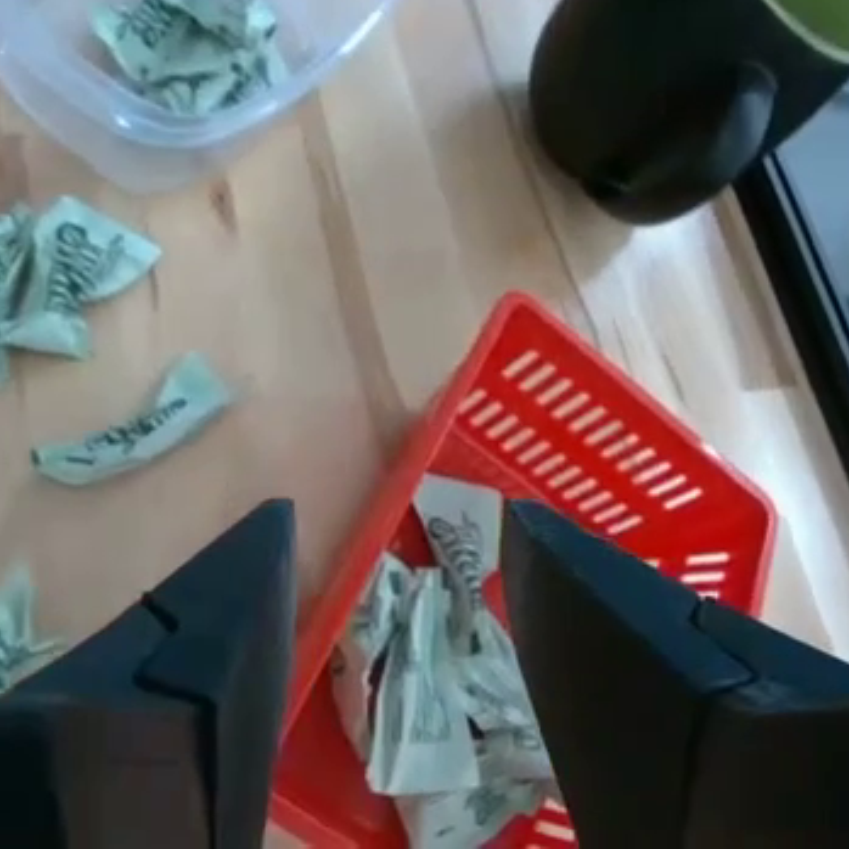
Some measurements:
| the pale green-and-white wrapper at (83, 460) distance from fingertips | 13 cm. |
| left/right shift for the dark green mug | 11 cm to the right. |
| fingertips to the red basket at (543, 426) along approach axis | 14 cm. |
| wrist image vertical delta from the gripper's centerline to the dark green mug | 7 cm up. |
| the red basket left or right of hand | Right. |
